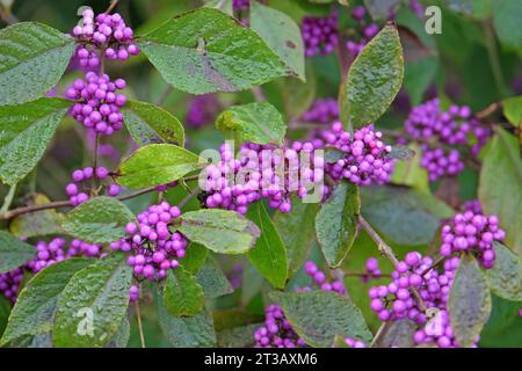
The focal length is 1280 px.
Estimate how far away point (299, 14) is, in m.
0.569
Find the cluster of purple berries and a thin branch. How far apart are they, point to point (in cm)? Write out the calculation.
Cluster of purple berries: at (261, 176), depth ≈ 43.3 cm
Thin branch: at (389, 255), depth ≈ 44.8 cm
Difference across the image ≈ 5.2 cm
Depth difference = 44.8 - 43.3 = 1.5 cm
Total distance = sqrt(difference across the image^2 + depth difference^2) = sqrt(5.2^2 + 1.5^2) = 5.4 cm
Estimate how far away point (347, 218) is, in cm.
45.1
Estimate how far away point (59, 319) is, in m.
0.418
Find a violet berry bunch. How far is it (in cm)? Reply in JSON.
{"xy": [153, 242], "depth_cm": 42.7}
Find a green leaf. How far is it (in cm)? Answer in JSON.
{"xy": [210, 53], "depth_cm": 45.1}
